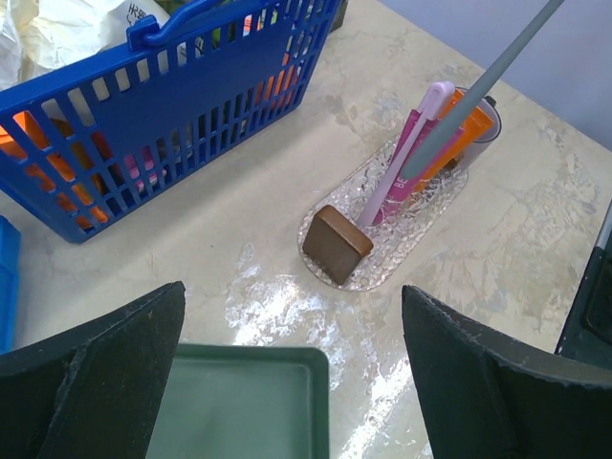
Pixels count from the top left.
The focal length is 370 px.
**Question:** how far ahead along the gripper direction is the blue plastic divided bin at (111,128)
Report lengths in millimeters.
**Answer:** 164 millimetres

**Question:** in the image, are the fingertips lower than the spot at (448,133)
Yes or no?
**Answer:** Yes

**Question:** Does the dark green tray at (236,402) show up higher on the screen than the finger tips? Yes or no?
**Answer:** No

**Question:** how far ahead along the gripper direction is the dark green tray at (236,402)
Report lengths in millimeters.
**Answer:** 26 millimetres

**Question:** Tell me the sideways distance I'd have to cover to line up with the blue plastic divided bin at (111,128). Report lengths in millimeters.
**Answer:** Left 141 millimetres

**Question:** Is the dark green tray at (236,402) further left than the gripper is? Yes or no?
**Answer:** Yes

